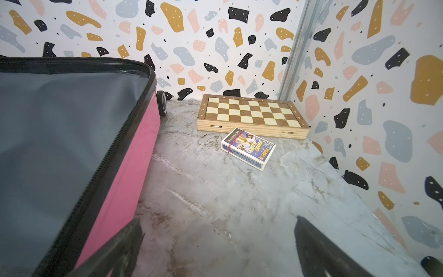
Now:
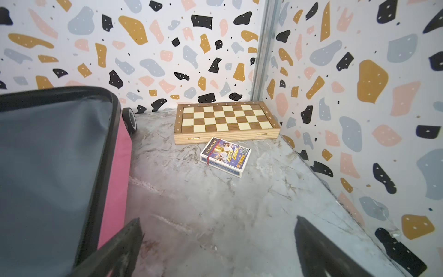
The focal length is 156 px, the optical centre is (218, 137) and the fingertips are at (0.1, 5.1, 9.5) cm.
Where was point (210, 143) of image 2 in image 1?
[232, 132]
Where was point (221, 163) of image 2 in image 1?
[242, 153]
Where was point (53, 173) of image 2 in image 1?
[87, 133]
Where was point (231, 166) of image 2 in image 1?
[253, 157]
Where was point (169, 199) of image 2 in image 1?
[186, 179]
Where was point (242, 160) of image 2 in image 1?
[266, 153]
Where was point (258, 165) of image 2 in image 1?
[281, 162]
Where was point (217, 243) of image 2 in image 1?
[231, 230]
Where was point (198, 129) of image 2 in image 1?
[222, 118]
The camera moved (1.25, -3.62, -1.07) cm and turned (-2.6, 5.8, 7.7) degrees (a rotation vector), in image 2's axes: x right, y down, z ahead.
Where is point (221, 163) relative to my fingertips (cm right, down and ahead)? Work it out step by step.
Same point in image 1: (242, 153)
Lens distortion: small
Corrected for the turn = (242, 153) rotated by (2.6, -5.8, -7.7) degrees = (227, 143)
Shift in y = 143 - 163 = -20 px
Pixels from centre = 143 - 137 = 6 px
Depth = (focal length * move down - pixels from centre * move ahead) / shift = (156 * (-3.62) - 6 * (-1.07)) / (-20) = (-564.72 - (-6.42)) / (-20) = -558.3 / (-20) = 27.9 cm
Right of the camera: about 0.5 cm
Down from the camera: about 4.4 cm
Offset = (right, down, depth) - fingertips = (0.5, 4.4, 27.9) - (0.1, 5.1, 9.5) = (0.4, -0.7, 18.4) cm
Between the fingers? no
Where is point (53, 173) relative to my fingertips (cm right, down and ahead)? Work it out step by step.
Same point in image 1: (87, 133)
Lens distortion: small, but non-square pixels can throw off triangulation
Estimated depth: about 21.4 cm
Right of the camera: about -22.8 cm
Down from the camera: about 4.6 cm
Offset = (right, down, depth) - fingertips = (-22.8, 4.6, 21.4) - (0.1, 5.1, 9.5) = (-22.9, -0.5, 11.9) cm
Between the fingers? no
